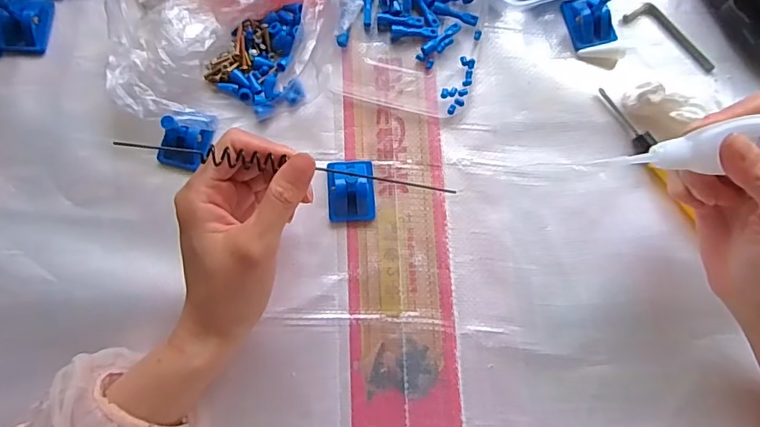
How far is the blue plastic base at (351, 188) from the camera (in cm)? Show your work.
Endpoints: (351, 161), (351, 222)
True span: about 4.5 cm
Apparent span = 222 - 161 = 61 px
Focal length: about 500 px
Distance from the camera = focal length * true span / apparent span = 500 * 4.5 / 61 = 36.9 cm
